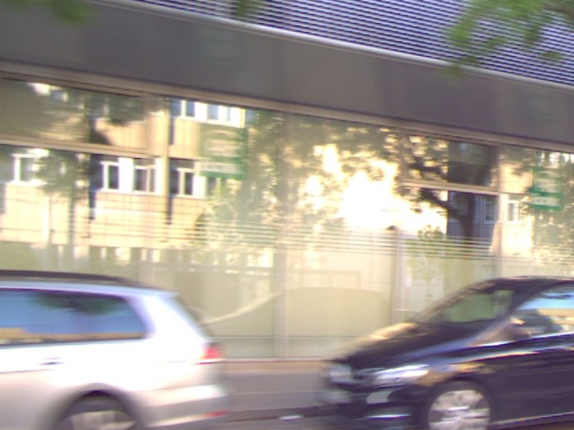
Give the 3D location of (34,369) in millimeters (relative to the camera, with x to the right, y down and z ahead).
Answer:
(-1741, 1064, 6183)

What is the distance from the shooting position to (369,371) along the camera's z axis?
7.15 metres

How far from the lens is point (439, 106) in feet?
40.3

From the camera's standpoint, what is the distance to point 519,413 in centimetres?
745

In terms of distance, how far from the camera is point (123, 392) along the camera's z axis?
640 centimetres

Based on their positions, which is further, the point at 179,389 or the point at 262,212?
the point at 262,212

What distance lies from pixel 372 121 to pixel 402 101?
0.82 m

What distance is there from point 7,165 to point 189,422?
5790mm

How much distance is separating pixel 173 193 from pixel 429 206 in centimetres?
575

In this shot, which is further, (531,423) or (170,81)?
(170,81)

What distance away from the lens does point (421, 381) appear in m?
7.11

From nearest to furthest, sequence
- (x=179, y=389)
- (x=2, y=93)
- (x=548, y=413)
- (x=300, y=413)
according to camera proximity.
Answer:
(x=179, y=389), (x=548, y=413), (x=300, y=413), (x=2, y=93)

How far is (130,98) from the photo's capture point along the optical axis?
1225 centimetres

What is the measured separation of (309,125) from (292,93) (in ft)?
2.40

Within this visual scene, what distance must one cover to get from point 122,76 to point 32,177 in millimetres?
1682

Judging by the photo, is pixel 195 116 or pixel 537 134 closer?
pixel 195 116

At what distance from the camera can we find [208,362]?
6666 millimetres

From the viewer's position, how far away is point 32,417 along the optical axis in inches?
242

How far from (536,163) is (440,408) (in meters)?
7.41

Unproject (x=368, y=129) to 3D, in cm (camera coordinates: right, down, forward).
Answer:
(128, -129, 1288)

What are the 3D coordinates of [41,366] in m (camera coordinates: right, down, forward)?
(-1.69, 1.04, 6.17)

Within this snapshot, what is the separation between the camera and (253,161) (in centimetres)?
1222

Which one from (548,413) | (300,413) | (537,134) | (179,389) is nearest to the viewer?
(179,389)
